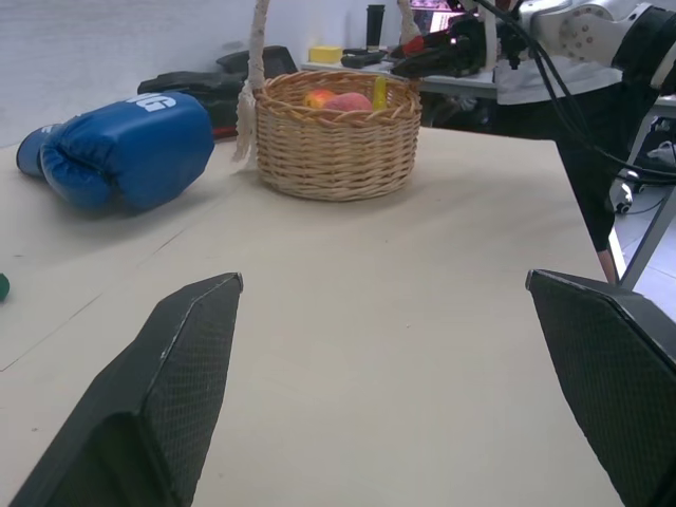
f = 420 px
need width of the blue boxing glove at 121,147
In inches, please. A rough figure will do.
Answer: about 4 in
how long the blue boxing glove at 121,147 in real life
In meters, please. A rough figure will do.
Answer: about 0.16 m
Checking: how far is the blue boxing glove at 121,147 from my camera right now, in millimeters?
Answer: about 380 mm
